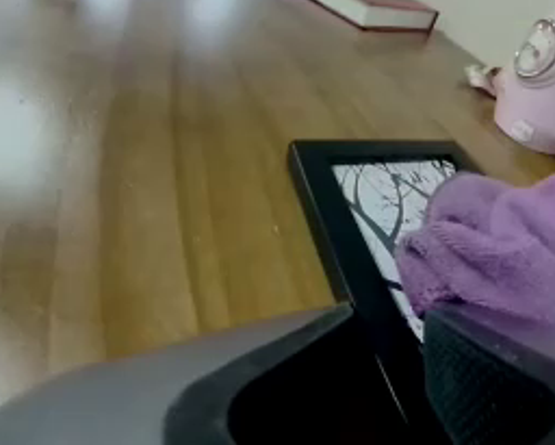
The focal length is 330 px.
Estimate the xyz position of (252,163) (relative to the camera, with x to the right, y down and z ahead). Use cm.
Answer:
(-1.3, -2.9, 16.7)

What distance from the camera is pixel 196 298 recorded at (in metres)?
0.12

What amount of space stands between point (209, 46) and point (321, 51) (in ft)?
0.34

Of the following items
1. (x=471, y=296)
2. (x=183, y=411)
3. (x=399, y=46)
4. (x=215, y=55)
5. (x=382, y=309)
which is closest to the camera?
(x=183, y=411)

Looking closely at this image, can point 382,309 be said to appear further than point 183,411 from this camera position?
Yes

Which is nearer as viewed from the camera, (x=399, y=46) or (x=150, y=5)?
(x=150, y=5)

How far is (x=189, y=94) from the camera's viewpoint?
19.8 cm

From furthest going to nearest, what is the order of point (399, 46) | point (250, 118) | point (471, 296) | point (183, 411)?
point (399, 46) → point (250, 118) → point (471, 296) → point (183, 411)

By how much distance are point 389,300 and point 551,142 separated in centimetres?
23.4

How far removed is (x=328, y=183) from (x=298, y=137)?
0.159ft

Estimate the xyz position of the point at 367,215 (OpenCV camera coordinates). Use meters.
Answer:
(0.039, -0.002, 0.142)

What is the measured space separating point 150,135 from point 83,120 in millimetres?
40

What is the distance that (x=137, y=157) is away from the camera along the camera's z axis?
15.8cm

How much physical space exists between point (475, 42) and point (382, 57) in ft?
0.70

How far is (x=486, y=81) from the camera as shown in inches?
10.94

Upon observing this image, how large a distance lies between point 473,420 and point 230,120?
17.7cm

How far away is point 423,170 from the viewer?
0.545 ft

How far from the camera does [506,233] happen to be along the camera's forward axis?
88 millimetres

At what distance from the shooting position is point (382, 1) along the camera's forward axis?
13.67 inches

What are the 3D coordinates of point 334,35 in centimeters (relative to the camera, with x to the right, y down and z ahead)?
(5.4, -20.1, 31.1)

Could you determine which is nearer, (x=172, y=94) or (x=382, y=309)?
(x=382, y=309)

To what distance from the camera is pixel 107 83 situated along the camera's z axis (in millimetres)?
193

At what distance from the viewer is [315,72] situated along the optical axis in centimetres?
24.4
